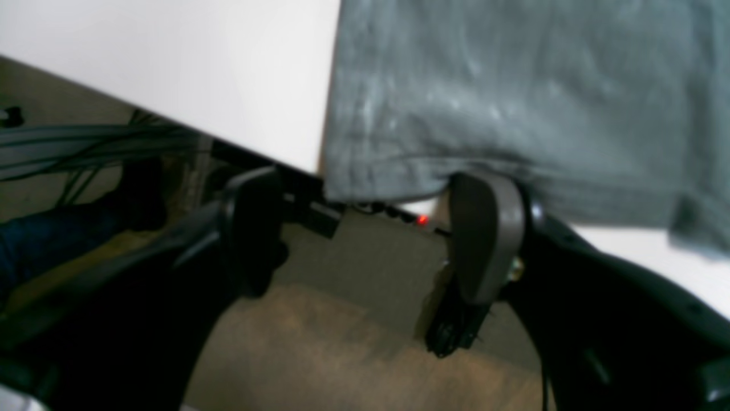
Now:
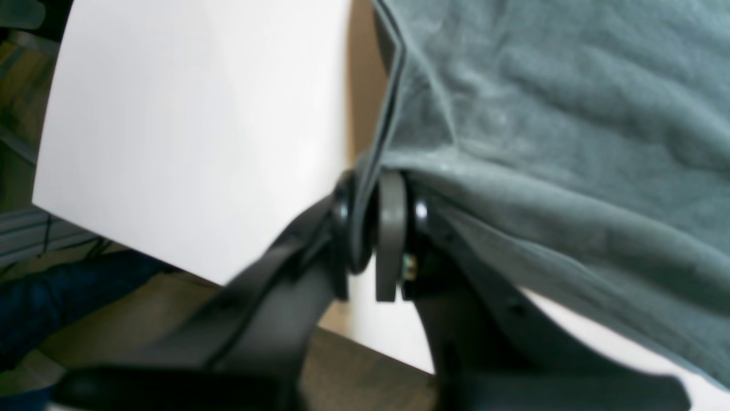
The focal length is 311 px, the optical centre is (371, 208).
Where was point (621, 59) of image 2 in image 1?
out of view
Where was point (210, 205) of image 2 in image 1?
out of view
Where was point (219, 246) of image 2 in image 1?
[127, 47]
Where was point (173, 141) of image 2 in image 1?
out of view
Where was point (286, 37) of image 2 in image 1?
out of view
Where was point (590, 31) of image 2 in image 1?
out of view
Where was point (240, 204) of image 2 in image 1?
out of view
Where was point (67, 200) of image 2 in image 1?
out of view
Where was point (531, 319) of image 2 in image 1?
on the gripper
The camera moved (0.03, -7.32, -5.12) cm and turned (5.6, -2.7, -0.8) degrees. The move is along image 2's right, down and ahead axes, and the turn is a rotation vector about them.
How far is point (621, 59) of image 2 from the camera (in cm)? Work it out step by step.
Same point in image 1: out of view, so can't triangulate
Depth by eye ≈ 12.8 cm
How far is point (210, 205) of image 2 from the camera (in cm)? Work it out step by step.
Same point in image 1: out of view, so can't triangulate
Depth by eye ≈ 17.7 cm
